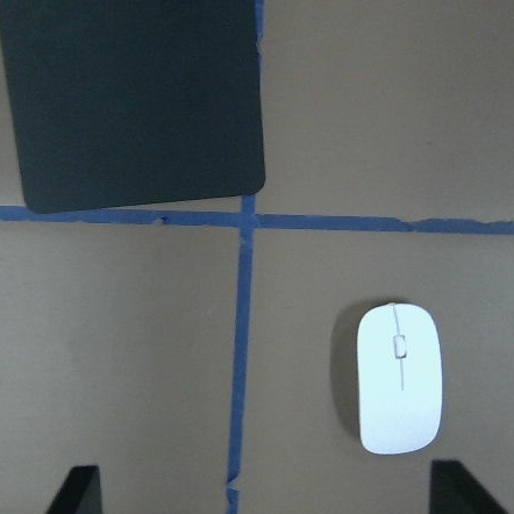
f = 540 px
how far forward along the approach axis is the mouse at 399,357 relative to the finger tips 20.8 cm
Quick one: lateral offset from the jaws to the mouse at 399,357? 10.8 cm right
